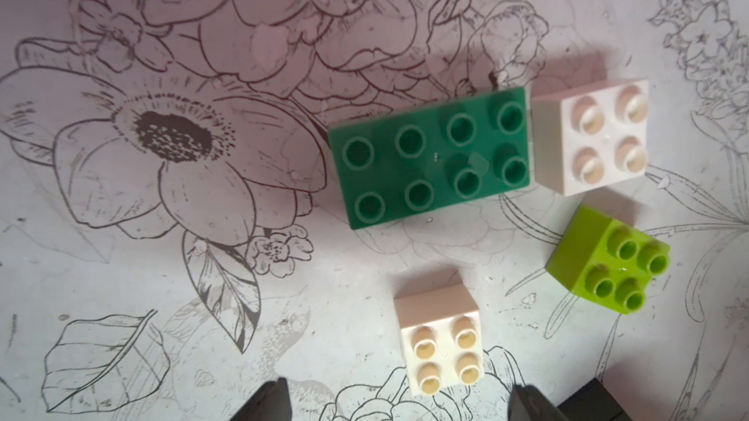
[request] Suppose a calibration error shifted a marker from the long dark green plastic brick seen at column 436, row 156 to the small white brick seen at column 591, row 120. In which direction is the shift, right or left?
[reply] Right.
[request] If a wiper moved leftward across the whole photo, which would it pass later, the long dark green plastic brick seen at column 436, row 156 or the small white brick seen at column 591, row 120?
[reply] The long dark green plastic brick.
